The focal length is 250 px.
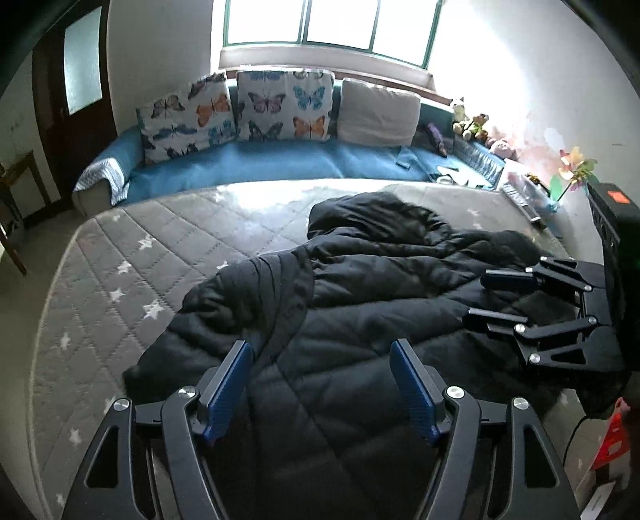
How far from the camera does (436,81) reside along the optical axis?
204.8 centimetres

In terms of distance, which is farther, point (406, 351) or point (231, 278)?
point (231, 278)

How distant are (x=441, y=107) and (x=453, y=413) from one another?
2634mm

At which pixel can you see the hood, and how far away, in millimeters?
[376,216], 249 millimeters

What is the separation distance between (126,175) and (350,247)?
5.205ft

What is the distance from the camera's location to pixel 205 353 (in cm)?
15.5

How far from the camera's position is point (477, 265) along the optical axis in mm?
236

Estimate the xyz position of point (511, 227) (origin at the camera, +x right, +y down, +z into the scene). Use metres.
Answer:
(0.527, -0.135, 0.518)

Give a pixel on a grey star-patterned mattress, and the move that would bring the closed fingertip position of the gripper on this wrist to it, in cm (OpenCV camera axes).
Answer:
(119, 288), offset (-29.8, -1.6, 14.4)

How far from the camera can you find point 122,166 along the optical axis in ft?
3.263

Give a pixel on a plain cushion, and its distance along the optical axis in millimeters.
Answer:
[378,114], 1581 millimeters

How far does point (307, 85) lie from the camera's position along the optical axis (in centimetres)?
134.7

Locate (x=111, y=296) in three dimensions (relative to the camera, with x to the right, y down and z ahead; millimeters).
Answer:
(-308, 30, 264)

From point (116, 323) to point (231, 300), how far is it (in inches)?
8.69

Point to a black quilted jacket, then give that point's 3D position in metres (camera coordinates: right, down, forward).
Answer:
(360, 312), at (0.030, 0.028, 0.185)

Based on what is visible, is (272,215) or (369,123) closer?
(272,215)

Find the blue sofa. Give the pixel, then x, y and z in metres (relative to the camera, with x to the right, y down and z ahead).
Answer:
[260, 164], at (-0.356, -0.663, 1.325)

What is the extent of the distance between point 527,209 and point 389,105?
4.842ft

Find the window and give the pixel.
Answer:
(328, 24)

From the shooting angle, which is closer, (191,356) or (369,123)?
(191,356)

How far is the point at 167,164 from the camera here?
4.196 feet

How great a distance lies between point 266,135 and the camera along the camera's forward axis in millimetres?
1517

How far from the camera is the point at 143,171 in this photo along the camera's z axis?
1219 millimetres
